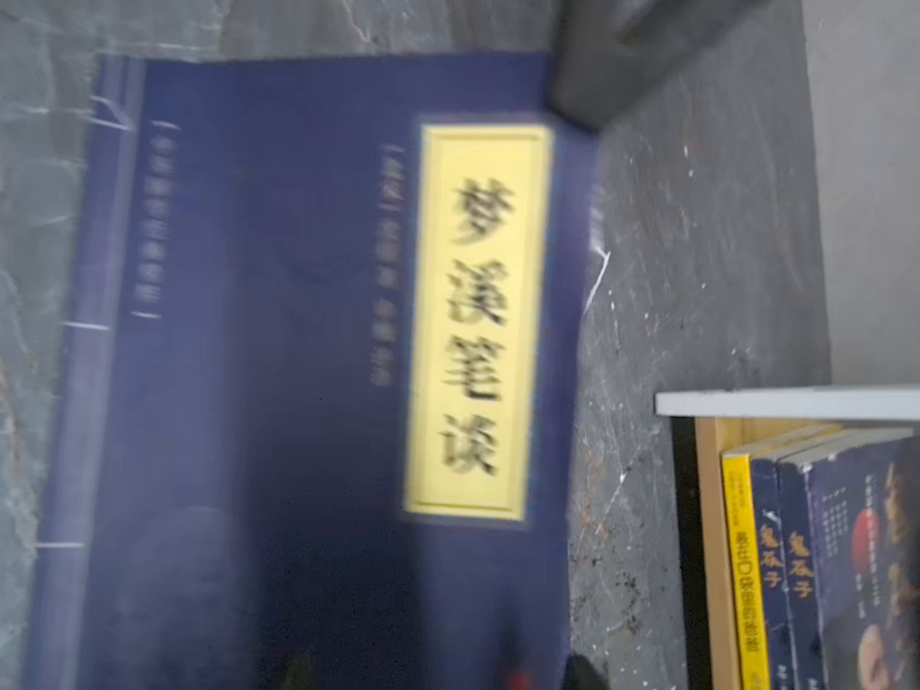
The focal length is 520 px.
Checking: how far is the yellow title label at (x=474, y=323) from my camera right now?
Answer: 10.9cm
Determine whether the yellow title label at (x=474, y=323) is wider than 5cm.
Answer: Nope
